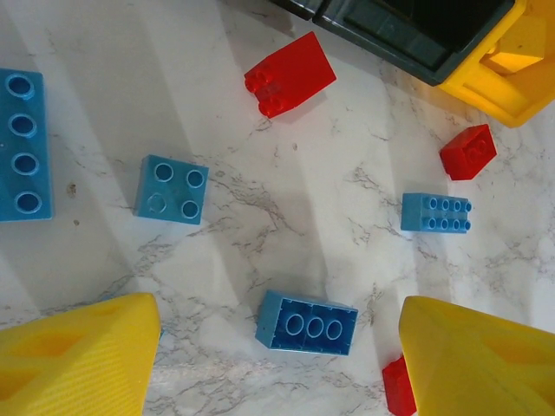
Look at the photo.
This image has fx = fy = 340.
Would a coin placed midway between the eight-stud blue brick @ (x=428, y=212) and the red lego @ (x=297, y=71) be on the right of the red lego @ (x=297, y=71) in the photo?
yes
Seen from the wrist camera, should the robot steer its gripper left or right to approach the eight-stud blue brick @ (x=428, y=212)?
right
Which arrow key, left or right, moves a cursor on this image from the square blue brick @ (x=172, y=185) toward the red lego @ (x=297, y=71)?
right
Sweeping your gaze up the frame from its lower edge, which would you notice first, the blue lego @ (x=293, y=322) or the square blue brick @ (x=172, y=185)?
the blue lego
